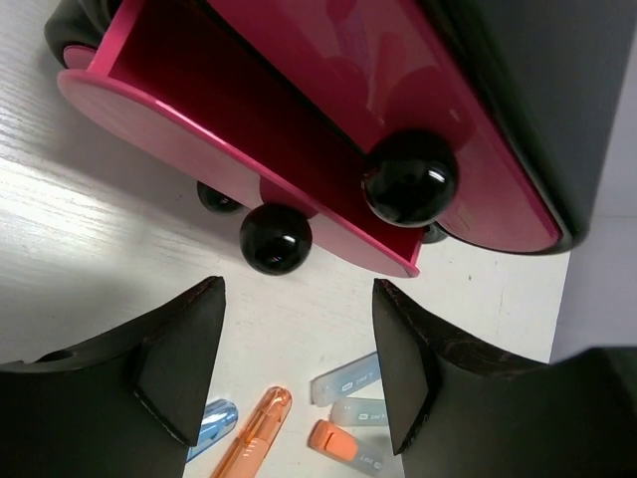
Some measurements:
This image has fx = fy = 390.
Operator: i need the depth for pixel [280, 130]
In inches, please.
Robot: It's about 5.9 inches away.
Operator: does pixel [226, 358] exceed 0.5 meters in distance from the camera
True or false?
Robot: False.
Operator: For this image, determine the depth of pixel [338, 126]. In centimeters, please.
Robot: Roughly 13.8 centimeters from the viewpoint.
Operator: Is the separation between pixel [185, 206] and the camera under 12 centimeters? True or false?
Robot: False.
